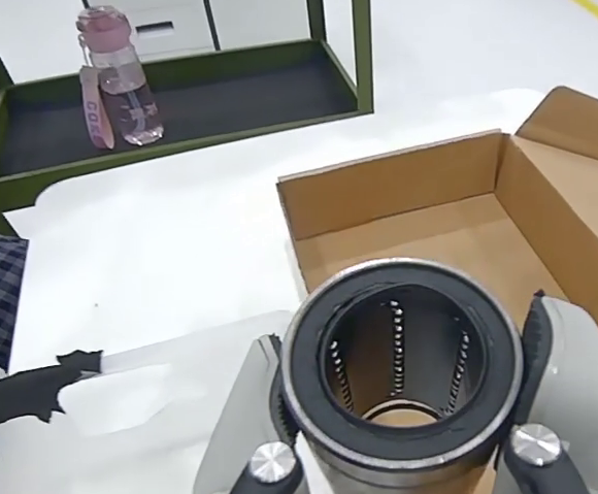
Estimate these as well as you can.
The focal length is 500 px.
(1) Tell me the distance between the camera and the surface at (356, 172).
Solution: ~44.3 cm
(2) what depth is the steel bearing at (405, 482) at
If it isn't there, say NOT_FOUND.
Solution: ~9.3 cm
